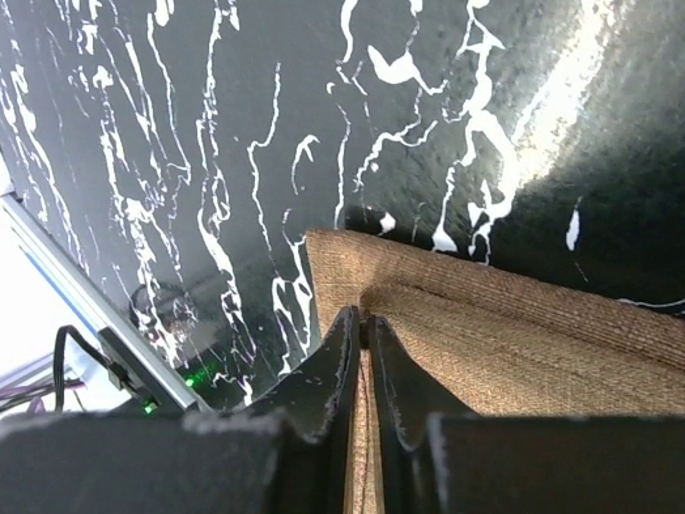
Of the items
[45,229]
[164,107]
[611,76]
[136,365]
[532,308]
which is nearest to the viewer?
[611,76]

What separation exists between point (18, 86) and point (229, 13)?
10.34 inches

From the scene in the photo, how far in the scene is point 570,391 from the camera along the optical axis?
0.396 feet

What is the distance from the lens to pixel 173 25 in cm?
19.5

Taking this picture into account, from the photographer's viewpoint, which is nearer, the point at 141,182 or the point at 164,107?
the point at 164,107

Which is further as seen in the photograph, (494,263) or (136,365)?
(136,365)

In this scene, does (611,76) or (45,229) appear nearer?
(611,76)

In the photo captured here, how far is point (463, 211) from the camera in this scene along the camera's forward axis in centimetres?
13.9

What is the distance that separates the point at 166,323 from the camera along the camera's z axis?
0.364m

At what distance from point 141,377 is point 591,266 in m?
0.425

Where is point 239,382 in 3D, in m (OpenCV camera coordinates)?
(-0.063, 0.077, 0.318)

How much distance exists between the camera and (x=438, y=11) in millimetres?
117

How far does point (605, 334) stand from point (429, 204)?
5.8 cm

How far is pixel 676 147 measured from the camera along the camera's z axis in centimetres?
9.5

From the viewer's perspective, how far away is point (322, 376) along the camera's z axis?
96 millimetres

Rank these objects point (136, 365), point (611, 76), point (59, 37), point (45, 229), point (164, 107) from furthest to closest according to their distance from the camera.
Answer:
point (45, 229)
point (136, 365)
point (59, 37)
point (164, 107)
point (611, 76)

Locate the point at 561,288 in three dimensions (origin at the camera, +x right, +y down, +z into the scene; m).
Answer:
(0.054, 0.008, 0.124)

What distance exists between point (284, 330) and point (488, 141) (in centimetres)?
14.9

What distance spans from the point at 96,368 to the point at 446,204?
0.558 meters

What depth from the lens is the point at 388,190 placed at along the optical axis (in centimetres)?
15.5

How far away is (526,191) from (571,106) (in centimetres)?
2.3

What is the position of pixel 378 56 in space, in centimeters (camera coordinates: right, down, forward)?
(1.0, -5.3, 13.5)

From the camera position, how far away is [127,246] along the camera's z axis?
0.348 m
